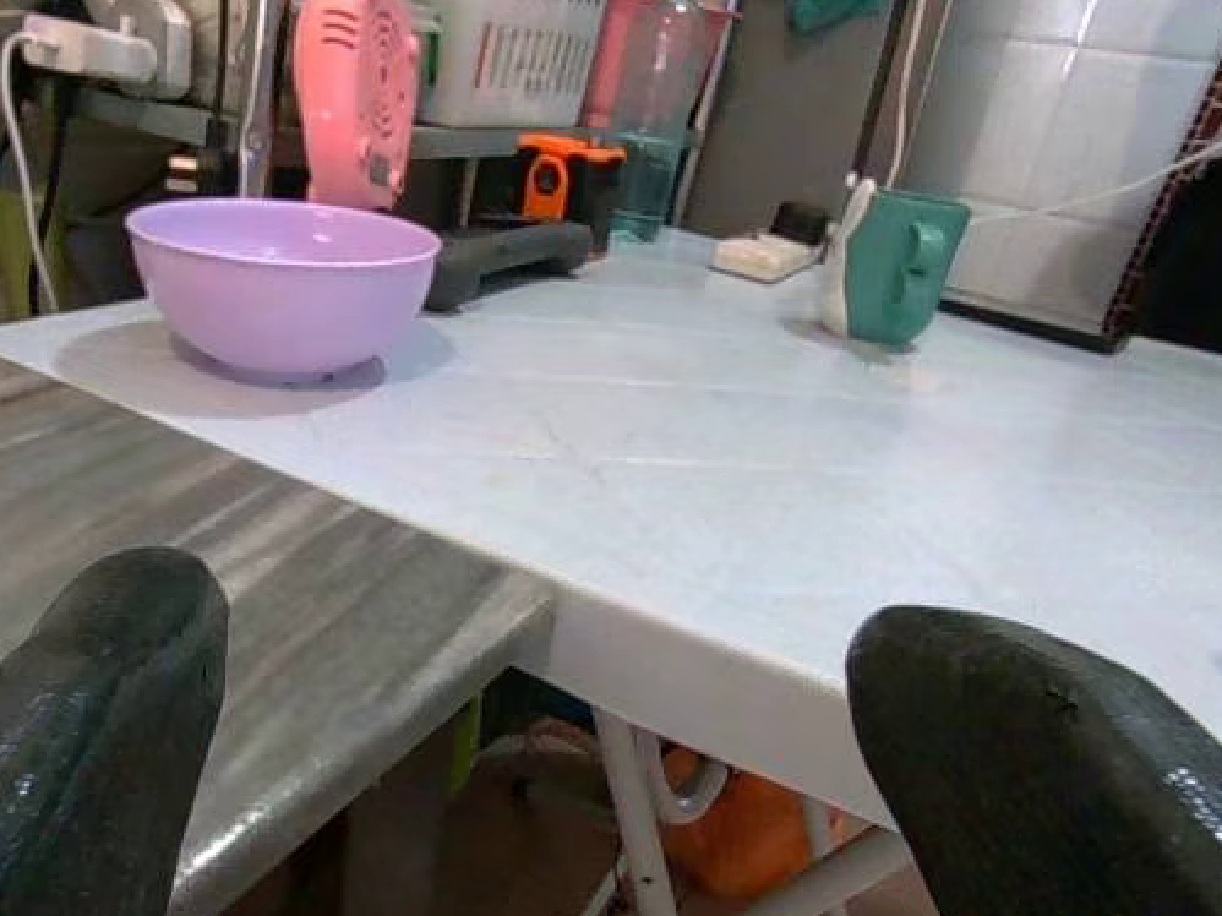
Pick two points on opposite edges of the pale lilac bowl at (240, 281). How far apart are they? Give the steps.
Actual span ≈ 12.6 cm
Endpoints: (139, 269), (419, 304)
Span in pixels = √((419 − 139)² + (304 − 269)²) = 282 px
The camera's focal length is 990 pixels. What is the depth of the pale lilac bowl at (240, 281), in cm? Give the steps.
Depth = focal length × actual span ÷ span in pixels = 990 × 12.6 ÷ 282 = 44.2 cm
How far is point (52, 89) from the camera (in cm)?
65.5
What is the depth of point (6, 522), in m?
0.31
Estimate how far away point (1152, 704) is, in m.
0.07
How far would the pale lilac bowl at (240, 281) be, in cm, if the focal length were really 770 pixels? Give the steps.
Depth = focal length × actual span ÷ span in pixels = 770 × 12.6 ÷ 282 = 34.4 cm
